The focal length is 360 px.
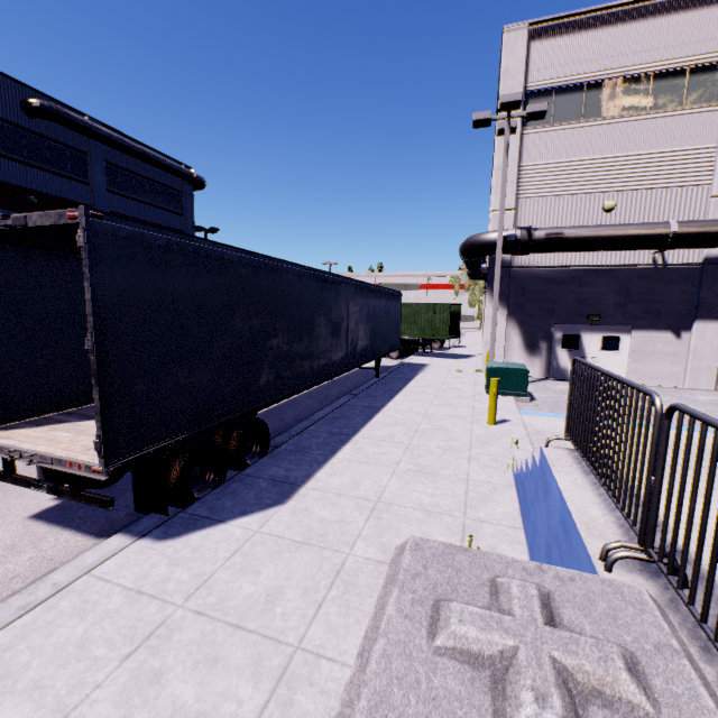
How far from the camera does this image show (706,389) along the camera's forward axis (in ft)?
48.0

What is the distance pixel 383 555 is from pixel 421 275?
7286cm

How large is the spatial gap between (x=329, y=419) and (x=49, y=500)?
5.58 m

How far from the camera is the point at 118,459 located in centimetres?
407

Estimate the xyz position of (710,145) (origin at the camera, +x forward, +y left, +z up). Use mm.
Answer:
(13844, -13563, 8241)

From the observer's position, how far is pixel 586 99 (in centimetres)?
1502

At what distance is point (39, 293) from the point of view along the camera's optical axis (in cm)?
555

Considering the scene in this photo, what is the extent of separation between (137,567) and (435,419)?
7.23 meters

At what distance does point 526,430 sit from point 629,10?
1753 cm

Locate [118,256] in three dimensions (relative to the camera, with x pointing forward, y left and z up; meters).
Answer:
(3.93, 2.64, 1.12)

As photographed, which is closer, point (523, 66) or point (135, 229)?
point (135, 229)

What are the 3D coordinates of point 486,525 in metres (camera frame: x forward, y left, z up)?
(4.81, -1.71, -2.23)

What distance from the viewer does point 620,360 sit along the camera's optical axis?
619 inches

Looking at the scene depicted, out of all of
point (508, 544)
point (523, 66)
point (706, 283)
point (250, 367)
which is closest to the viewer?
point (508, 544)

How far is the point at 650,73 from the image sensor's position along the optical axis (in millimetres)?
14242

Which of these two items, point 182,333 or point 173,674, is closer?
point 173,674

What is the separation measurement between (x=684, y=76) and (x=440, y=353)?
16.6 meters

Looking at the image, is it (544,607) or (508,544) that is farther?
(508,544)

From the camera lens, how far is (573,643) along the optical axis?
1.03 metres

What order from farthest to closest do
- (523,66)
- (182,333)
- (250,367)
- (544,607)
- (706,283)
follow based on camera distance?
1. (523,66)
2. (706,283)
3. (250,367)
4. (182,333)
5. (544,607)

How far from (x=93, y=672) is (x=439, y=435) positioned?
6769 millimetres

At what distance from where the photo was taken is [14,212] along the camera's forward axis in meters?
20.0

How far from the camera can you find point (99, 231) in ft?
12.2
